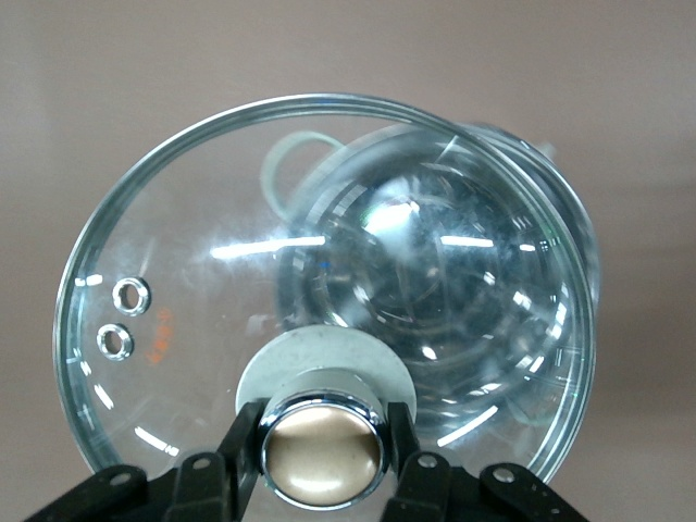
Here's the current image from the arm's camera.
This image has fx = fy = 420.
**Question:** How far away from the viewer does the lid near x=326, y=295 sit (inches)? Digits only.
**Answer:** 8.8

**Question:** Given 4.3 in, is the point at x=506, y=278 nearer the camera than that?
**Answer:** No.

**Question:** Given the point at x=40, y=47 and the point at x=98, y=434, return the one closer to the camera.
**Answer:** point at x=98, y=434

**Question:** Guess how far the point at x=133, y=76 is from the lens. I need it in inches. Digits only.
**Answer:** 16.8

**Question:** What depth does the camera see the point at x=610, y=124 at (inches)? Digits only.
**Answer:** 15.9

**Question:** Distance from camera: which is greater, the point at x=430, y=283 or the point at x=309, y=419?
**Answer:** point at x=430, y=283

